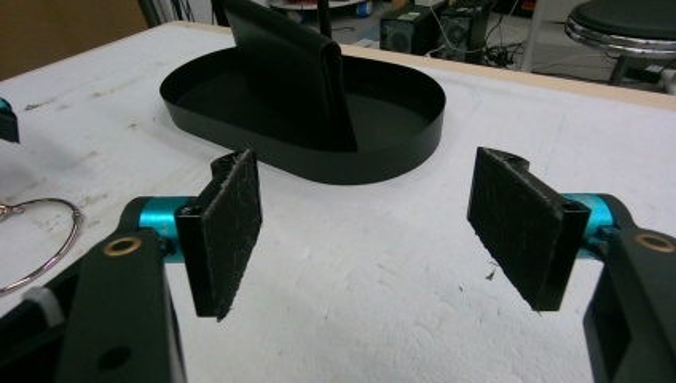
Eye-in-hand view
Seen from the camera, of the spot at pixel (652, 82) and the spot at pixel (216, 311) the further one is the spot at pixel (652, 82).
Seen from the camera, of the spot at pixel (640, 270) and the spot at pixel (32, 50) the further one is the spot at pixel (32, 50).
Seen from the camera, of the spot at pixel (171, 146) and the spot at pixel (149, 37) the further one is the spot at pixel (149, 37).
